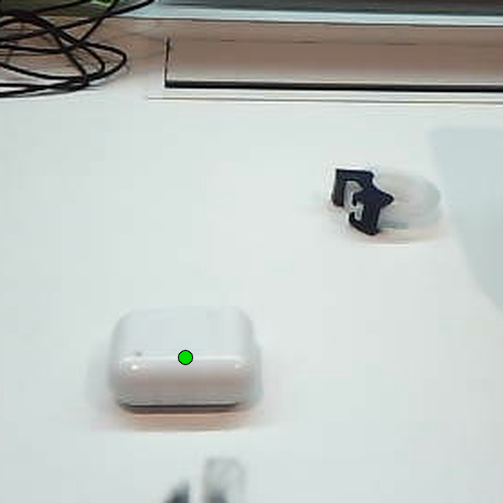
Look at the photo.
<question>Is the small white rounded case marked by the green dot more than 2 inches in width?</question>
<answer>no</answer>
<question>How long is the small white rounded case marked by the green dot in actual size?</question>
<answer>Roughly 2.2 inches at its longest.</answer>
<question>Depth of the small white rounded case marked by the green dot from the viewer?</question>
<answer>12.0 inches from the camera.</answer>
